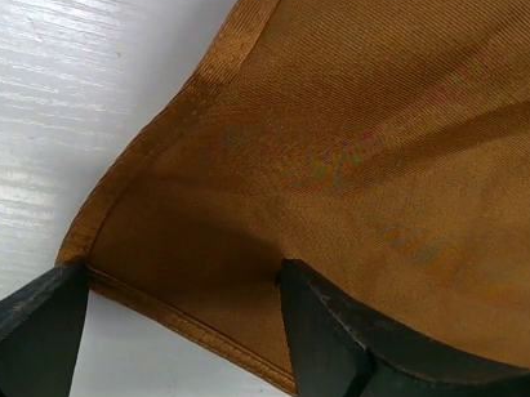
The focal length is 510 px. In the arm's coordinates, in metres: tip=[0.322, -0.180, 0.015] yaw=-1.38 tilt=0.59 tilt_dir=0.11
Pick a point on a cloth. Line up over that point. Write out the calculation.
Cloth: pixel (395, 126)
Going straight down, the gripper lands at: (182, 266)
Gap right in the picture ≈ 0.059 m
Gap up in the picture ≈ 0.042 m
Picture right, in the arm's axes = (cos(yaw), sin(yaw)) = (cos(-1.38), sin(-1.38)) = (0.190, -0.982)
Picture up, in the arm's axes = (-sin(yaw), cos(yaw)) = (0.982, 0.190)
Move = gap right × picture right + gap up × picture up = 0.059 × (0.190, -0.982) + 0.042 × (0.982, 0.190) = (0.052, -0.050) m
Goal = tip + move = (0.322, -0.180) + (0.052, -0.050) = (0.374, -0.230) m
Distance to move = √(0.052² + (-0.050)²) = 0.072 m
Lined up to begin with (within 0.02 m)? 0.072 ≥ 0.02, so no
